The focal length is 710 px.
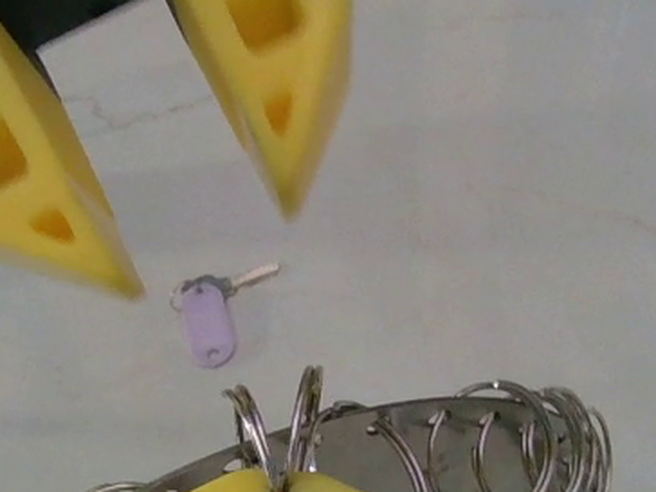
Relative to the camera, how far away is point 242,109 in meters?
0.110

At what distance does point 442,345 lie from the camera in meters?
0.331

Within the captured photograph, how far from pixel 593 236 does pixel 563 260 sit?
24 millimetres

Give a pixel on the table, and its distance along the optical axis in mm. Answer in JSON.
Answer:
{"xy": [566, 94], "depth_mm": 455}

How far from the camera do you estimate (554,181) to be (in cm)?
40.1

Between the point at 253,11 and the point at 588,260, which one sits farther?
the point at 588,260

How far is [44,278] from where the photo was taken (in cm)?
37.8

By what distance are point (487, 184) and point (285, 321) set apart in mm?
143

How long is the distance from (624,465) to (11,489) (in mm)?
253

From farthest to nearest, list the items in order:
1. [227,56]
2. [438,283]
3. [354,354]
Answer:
[438,283] → [354,354] → [227,56]

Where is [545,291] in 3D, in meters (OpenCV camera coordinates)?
(0.104, 0.022, 0.349)

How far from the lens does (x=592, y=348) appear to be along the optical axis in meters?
0.324

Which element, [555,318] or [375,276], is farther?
[375,276]

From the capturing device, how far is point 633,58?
1.564 feet

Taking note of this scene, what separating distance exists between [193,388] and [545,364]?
0.158 meters

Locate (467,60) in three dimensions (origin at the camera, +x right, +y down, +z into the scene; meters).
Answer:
(0.094, -0.126, 0.491)

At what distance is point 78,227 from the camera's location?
0.105 metres

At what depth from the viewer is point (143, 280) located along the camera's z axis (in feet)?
1.223

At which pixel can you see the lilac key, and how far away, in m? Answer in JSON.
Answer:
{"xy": [208, 327], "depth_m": 0.345}
